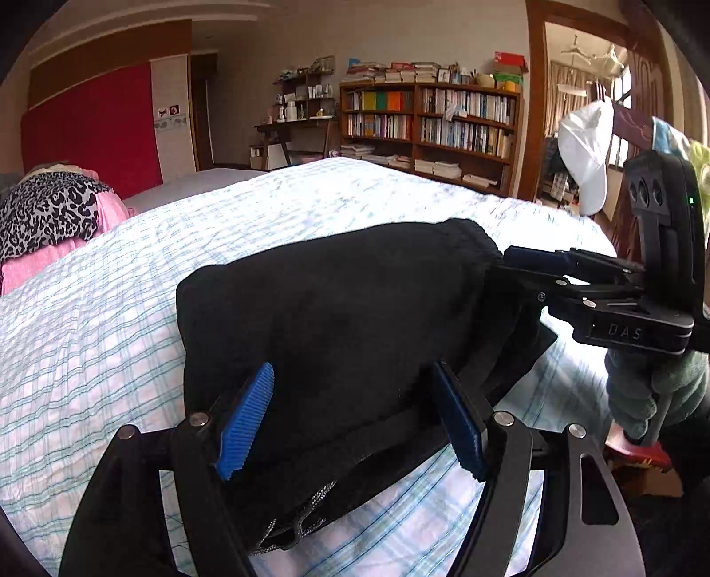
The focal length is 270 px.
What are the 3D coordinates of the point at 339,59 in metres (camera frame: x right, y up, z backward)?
(-0.124, 2.550, -2.171)

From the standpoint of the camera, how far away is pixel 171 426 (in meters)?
0.159

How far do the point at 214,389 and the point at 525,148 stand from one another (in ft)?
7.632

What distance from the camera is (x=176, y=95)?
94.99 inches

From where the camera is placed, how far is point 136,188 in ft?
7.758

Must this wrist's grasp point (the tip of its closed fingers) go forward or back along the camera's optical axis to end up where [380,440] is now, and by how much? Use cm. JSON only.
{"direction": "back", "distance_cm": 3.0}

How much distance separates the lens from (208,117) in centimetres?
409.4

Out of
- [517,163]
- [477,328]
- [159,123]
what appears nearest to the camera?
[477,328]

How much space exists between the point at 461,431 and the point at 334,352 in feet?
0.218

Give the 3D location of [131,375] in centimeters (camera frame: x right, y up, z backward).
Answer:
(-21.5, -8.1, -19.4)

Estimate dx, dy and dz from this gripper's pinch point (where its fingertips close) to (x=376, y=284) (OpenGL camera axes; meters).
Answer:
(0.015, 0.040, -0.023)

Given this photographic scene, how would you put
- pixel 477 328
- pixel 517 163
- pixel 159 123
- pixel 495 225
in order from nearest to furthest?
1. pixel 477 328
2. pixel 495 225
3. pixel 517 163
4. pixel 159 123

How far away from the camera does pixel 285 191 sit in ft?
2.020

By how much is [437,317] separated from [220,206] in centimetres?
57.0

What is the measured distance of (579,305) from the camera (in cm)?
10.3

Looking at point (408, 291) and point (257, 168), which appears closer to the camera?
point (408, 291)

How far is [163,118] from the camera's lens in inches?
96.85

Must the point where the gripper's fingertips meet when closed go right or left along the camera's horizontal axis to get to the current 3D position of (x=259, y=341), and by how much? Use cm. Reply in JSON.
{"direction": "left", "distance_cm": 4.5}

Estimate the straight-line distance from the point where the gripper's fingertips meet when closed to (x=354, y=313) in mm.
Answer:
26

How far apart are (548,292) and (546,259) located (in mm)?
67

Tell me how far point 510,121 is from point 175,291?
2.162m

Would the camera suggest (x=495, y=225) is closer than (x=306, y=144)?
Yes

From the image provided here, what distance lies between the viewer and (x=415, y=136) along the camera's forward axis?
200.1 cm

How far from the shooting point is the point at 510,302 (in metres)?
0.149

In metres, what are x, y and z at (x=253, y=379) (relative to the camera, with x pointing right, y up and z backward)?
(-0.038, -0.034, -0.098)

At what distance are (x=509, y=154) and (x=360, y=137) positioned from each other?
141.0 cm

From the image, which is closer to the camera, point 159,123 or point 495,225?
point 495,225
